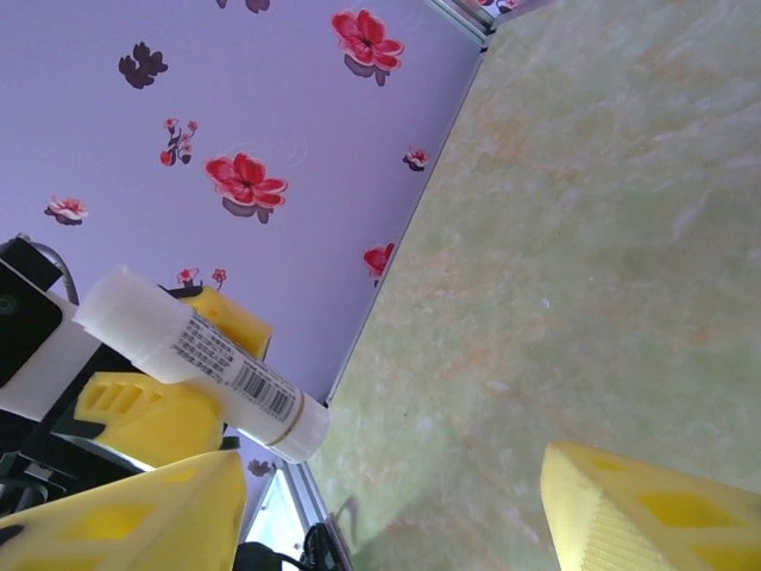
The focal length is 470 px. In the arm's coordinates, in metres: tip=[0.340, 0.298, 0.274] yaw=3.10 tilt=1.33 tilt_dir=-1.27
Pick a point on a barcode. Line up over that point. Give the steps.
Barcode: pixel (274, 401)
Where the gripper would land: right of the picture
Gap right in the picture ≈ -0.069 m
Gap up in the picture ≈ 0.044 m
Picture right, in the arm's axes = (cos(yaw), sin(yaw)) = (cos(3.10), sin(3.10)) = (-0.999, 0.042)
Picture up, in the arm's axes = (-sin(yaw), cos(yaw)) = (-0.042, -0.999)
Move = gap right × picture right + gap up × picture up = -0.069 × (-0.999, 0.042) + 0.044 × (-0.042, -0.999) = (0.067, -0.047) m
Target = tip + move = (0.340, 0.298) + (0.067, -0.047) = (0.407, 0.251) m
Length of the move = √(0.067² + (-0.047)²) = 0.082 m
Lined up before moving (within 0.02 m)? 0.082 ≥ 0.02, so no
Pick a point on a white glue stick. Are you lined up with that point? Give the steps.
White glue stick: pixel (125, 312)
Where the gripper would land: right of the picture
Gap right in the picture ≈ -0.055 m
Gap up in the picture ≈ 0.052 m
Picture right, in the arm's axes = (cos(yaw), sin(yaw)) = (cos(3.10), sin(3.10)) = (-0.999, 0.042)
Picture up, in the arm's axes = (-sin(yaw), cos(yaw)) = (-0.042, -0.999)
Move = gap right × picture right + gap up × picture up = -0.055 × (-0.999, 0.042) + 0.052 × (-0.042, -0.999) = (0.053, -0.054) m
Target = tip + move = (0.340, 0.298) + (0.053, -0.054) = (0.393, 0.244) m
Length of the move = √(0.053² + (-0.054)²) = 0.076 m
Lined up (within 0.02 m)? 0.076 ≥ 0.02, so no
